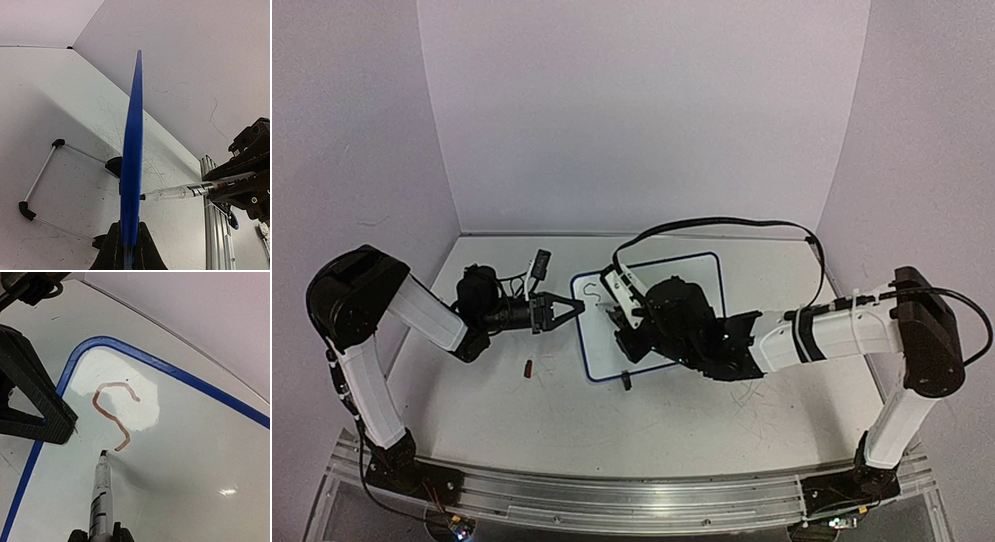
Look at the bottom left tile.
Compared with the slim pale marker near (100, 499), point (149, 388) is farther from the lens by 3 cm.
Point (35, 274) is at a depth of 13 cm.
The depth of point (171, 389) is 13 cm.
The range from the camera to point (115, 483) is 15 cm.
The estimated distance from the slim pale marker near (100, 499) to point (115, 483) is 4 cm.
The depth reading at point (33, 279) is 13 cm.
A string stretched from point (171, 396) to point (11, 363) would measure 9 cm.
